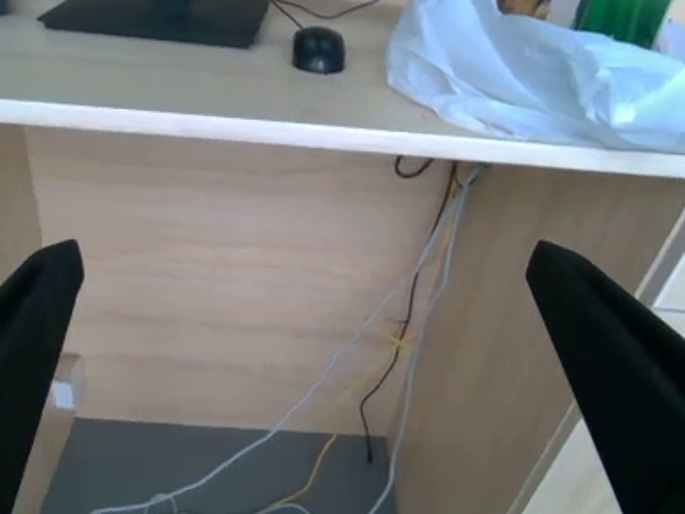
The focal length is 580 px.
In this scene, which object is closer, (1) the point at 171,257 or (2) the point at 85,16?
(2) the point at 85,16

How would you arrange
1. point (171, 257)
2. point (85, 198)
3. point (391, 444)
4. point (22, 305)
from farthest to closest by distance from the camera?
point (391, 444) > point (171, 257) > point (85, 198) > point (22, 305)

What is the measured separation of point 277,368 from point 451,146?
861 millimetres

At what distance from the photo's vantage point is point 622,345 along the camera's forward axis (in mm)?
105

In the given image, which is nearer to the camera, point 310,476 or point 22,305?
point 22,305

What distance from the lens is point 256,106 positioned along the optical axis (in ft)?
1.518

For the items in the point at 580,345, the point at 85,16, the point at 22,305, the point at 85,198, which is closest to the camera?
the point at 22,305

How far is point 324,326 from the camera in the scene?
3.840ft

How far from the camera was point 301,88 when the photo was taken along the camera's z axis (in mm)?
516

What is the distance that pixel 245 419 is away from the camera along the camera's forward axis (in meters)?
1.311

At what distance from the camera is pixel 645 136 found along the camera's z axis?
0.427 m

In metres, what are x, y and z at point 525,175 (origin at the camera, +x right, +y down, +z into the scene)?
(0.237, -0.107, 0.813)

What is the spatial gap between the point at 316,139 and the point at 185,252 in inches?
25.88

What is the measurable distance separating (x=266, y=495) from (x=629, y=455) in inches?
47.67

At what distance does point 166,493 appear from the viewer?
1157 millimetres

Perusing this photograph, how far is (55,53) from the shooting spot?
0.513 metres

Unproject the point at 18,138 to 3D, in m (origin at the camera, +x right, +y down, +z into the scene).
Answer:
(-0.514, -0.189, 0.869)

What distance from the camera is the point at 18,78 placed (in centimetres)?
44.9

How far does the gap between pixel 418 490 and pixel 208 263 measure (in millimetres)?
593

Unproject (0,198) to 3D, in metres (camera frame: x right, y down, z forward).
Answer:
(-0.519, -0.090, 0.824)

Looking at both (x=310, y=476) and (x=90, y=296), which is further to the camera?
(x=310, y=476)

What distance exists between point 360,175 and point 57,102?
0.620 m

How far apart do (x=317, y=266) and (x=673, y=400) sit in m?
1.001
